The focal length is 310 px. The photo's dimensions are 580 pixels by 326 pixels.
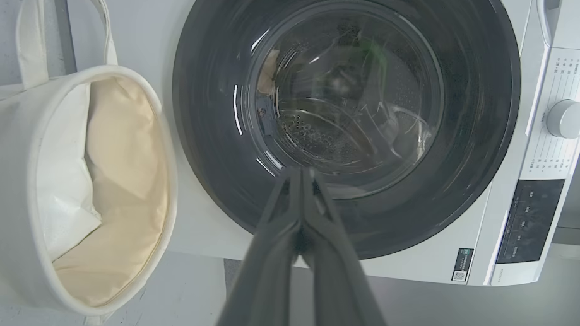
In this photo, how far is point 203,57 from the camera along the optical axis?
17.42 inches

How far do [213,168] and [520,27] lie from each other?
464 mm

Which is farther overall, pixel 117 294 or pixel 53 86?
pixel 117 294

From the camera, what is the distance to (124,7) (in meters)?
0.440

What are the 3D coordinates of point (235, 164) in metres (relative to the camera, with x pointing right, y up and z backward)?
(-0.085, -0.003, -0.494)

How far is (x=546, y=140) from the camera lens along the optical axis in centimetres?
40.9

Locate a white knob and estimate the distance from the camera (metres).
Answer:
(567, 119), 0.379 metres

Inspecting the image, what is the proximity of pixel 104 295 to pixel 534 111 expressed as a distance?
1.939 feet

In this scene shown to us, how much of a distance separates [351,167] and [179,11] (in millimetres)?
341

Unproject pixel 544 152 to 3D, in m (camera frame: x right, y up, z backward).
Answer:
(0.366, 0.013, -0.417)

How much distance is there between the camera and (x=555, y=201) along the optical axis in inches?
17.56

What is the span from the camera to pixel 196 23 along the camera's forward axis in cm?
41.3

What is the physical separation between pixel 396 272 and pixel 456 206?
15.7 centimetres

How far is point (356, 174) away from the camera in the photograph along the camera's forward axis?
48.5 centimetres

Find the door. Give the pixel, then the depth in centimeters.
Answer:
(474, 80), 37.2 centimeters

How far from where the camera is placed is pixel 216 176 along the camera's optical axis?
1.585ft

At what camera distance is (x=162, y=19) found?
0.440 m

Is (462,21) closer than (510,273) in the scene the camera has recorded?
Yes
